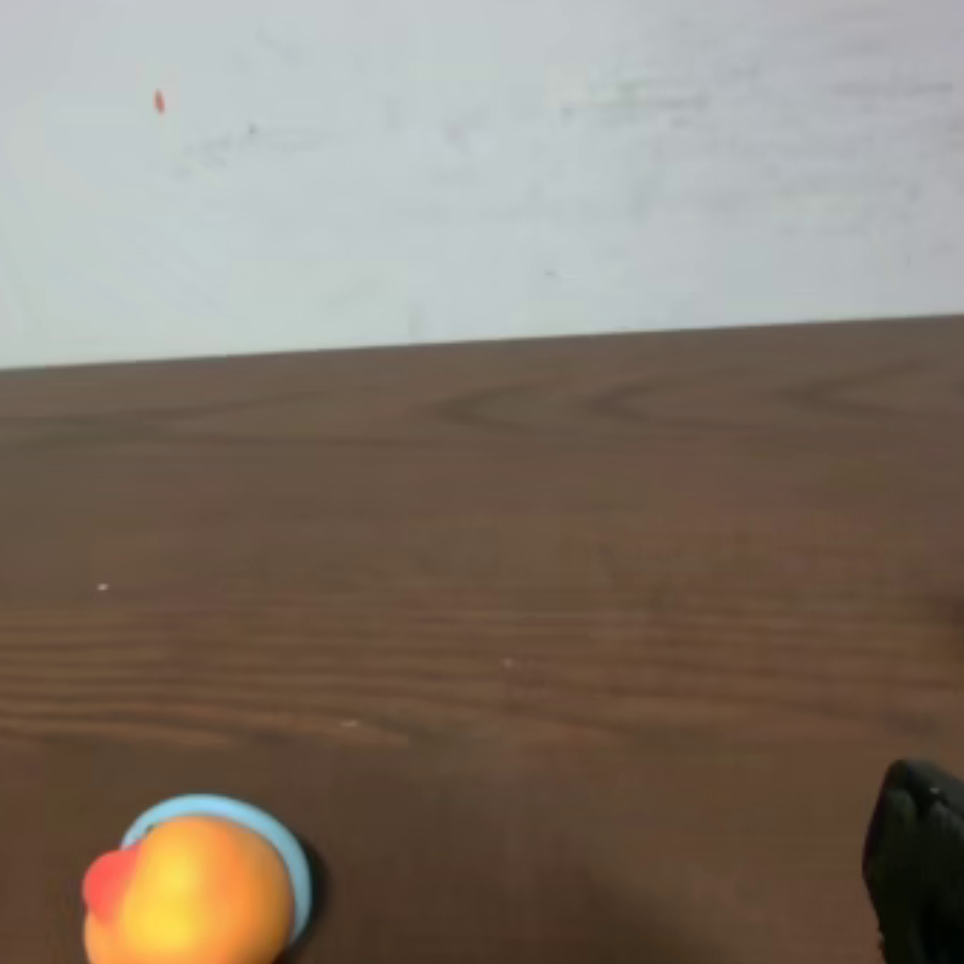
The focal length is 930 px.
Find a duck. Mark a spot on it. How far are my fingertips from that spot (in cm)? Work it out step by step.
Where the fingertips would meet: at (405, 810), depth ≈ 9.5 cm
Duck: at (197, 894), depth ≈ 22.5 cm
Ahead = object depth - fingertip depth = 22.5 - 9.5 = 13.0 cm
Right of the fingertips ≈ -5.2 cm
Down from the fingertips ≈ 6.7 cm
Total distance = sqrt(ahead^2 + right^2 + down^2) = sqrt(13.0^2 + (-5.2)^2 + 6.7^2) = 15.5 cm
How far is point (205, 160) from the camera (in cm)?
55.2
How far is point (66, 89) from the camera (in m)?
0.534
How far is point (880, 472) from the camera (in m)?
0.441
